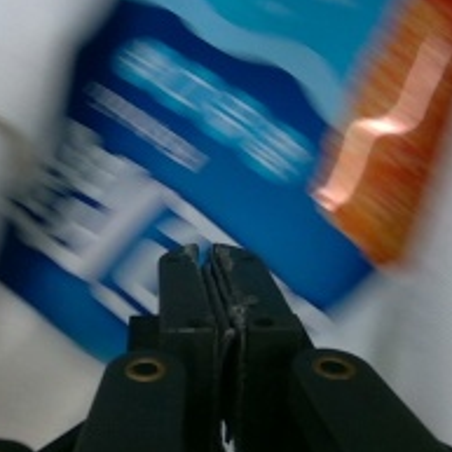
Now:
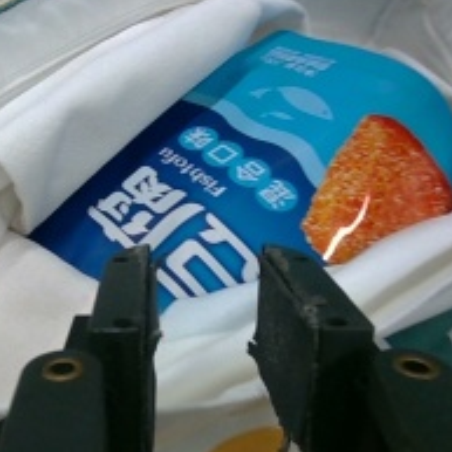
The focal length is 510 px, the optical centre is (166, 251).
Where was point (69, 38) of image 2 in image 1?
out of view
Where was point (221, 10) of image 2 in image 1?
out of view
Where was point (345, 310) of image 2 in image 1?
on the gripper
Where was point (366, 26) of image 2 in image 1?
out of view
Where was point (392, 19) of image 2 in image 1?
out of view
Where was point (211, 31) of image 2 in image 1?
out of view
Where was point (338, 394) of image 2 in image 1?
on the gripper
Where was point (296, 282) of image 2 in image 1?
on the gripper
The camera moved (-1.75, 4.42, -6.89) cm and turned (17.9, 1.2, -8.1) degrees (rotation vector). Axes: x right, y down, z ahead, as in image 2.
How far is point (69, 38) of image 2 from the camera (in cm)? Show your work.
Match in image 1: out of view, so can't triangulate
Depth ~ 22.3 cm
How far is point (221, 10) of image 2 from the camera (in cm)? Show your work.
Match in image 1: out of view, so can't triangulate
Depth ~ 23.6 cm
